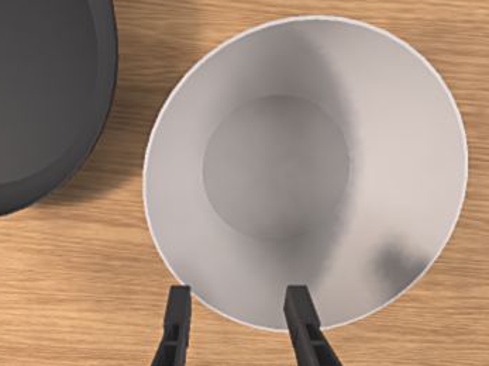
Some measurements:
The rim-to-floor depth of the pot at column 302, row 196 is 8.2cm.
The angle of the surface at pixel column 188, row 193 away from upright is 22 deg.
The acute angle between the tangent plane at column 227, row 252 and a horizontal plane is 69 deg.
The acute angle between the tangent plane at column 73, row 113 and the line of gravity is 90 deg.
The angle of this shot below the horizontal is 79 deg.
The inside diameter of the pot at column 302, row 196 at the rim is 16.4cm.
